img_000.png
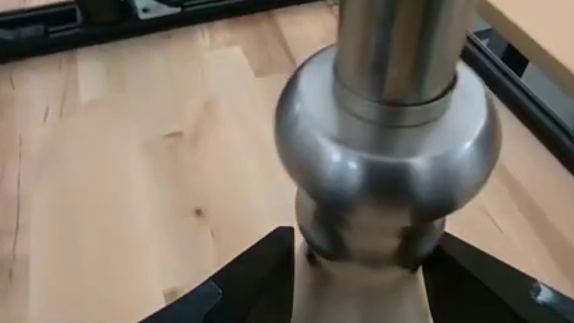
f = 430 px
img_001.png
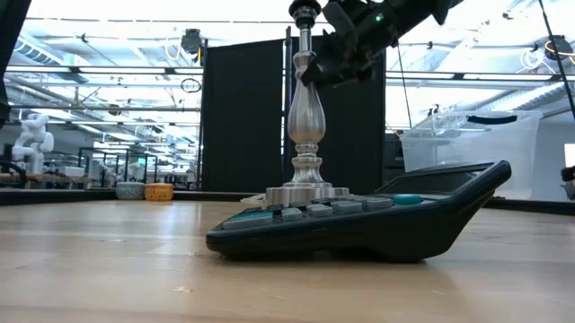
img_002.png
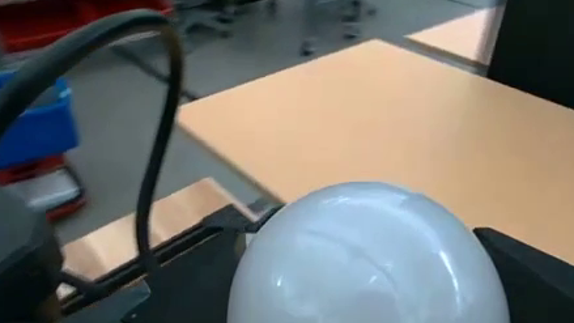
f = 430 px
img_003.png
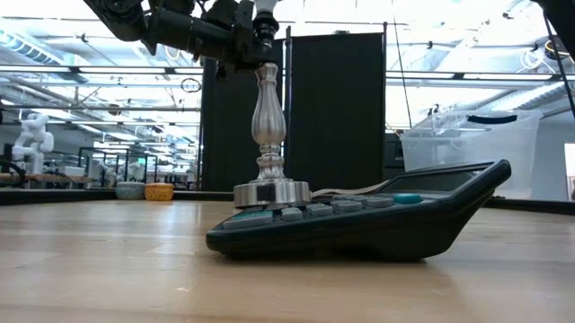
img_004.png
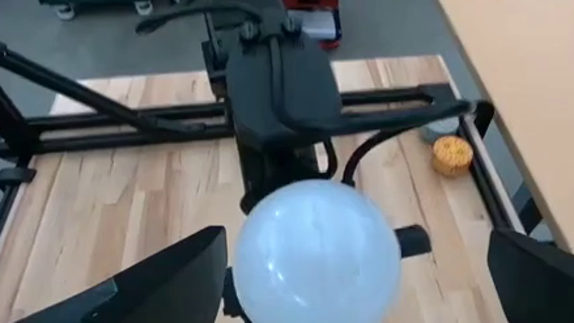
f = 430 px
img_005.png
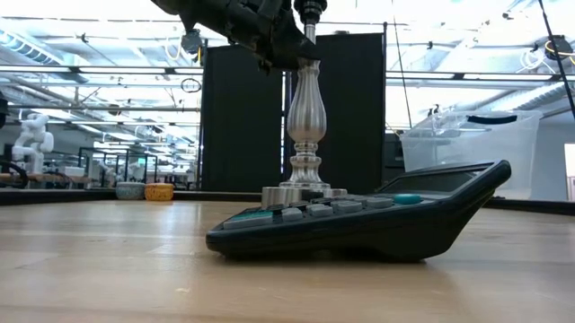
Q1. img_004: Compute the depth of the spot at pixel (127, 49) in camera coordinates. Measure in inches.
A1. 90.1

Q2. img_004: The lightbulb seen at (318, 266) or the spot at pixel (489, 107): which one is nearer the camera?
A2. lightbulb seen at (318, 266)

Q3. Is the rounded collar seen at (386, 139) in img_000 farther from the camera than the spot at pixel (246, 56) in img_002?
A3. no

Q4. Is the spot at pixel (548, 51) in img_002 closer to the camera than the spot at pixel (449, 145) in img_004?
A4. no

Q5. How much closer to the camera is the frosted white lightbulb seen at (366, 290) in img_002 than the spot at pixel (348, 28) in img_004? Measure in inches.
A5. 89.9

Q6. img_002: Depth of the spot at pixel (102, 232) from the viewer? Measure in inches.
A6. 27.2

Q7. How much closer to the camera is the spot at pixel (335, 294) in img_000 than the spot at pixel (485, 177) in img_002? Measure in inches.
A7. 25.4

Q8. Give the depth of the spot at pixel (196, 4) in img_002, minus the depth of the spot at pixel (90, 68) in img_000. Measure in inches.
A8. 128.2

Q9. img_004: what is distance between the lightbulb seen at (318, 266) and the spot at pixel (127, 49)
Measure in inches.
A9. 93.4

